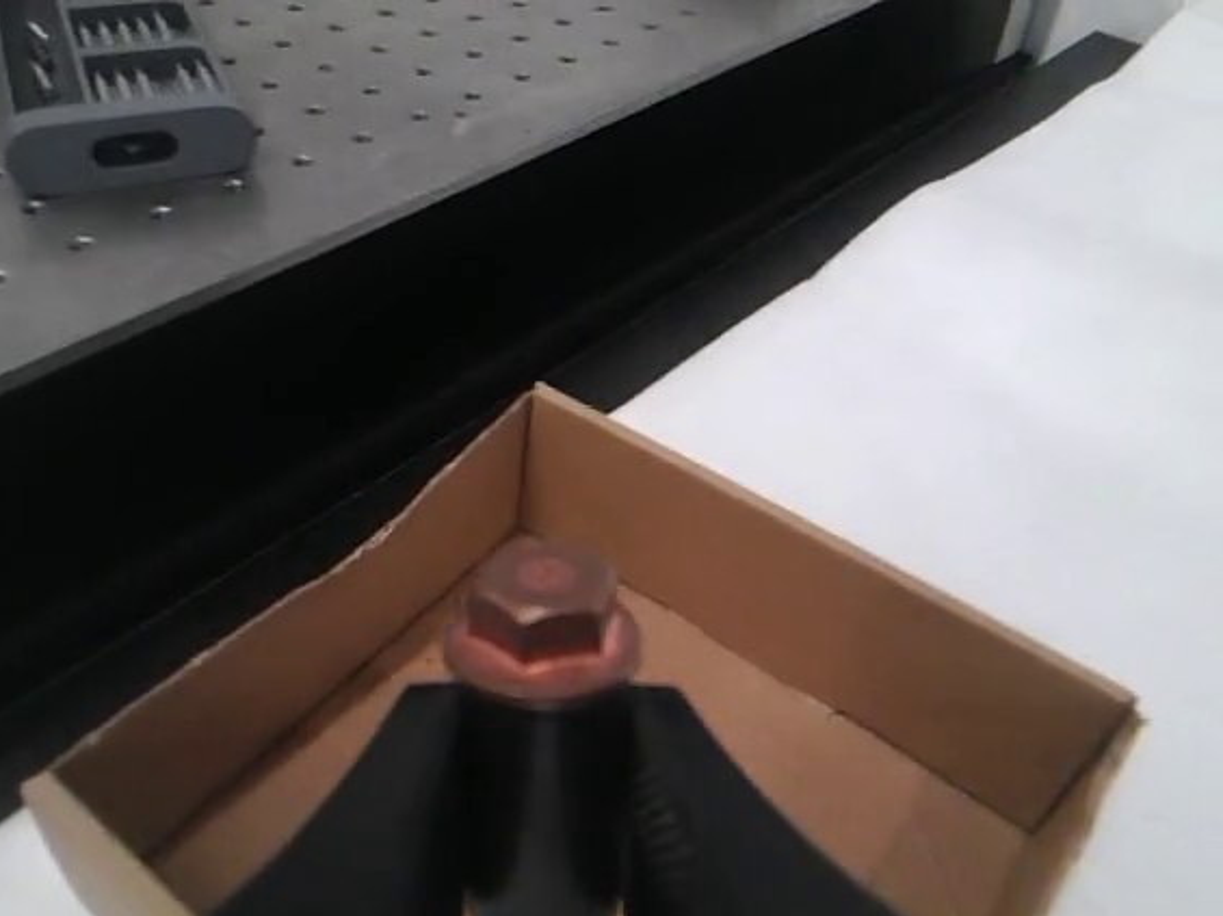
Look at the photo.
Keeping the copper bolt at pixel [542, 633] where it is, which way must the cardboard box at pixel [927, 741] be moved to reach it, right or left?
left

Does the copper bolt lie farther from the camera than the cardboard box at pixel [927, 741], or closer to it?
closer

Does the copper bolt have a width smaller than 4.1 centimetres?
yes

